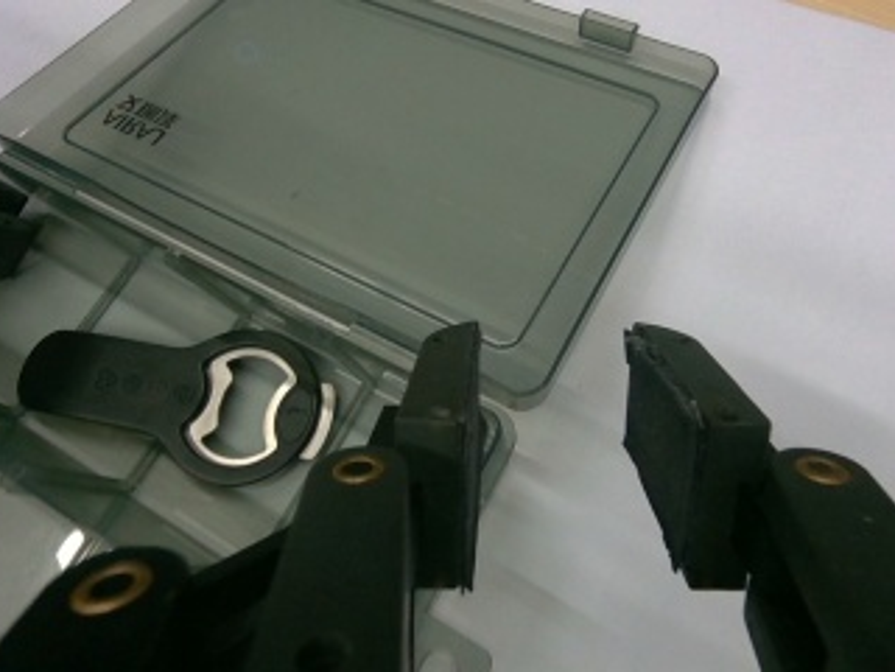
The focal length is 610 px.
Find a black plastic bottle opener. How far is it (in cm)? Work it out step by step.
Location: (149, 387)
Edge pixels: (29, 407), (331, 407)
Span in pixels = 331 - 29 = 302 px
True span ≈ 8.9 cm
Distance from the camera = focal length · true span / span in pixels = 610 · 8.9 / 302 = 18.0 cm
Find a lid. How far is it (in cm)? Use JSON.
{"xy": [395, 155], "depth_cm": 21.0}
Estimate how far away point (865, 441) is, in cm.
16.5
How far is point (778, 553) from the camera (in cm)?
6.6
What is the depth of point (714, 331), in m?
0.179
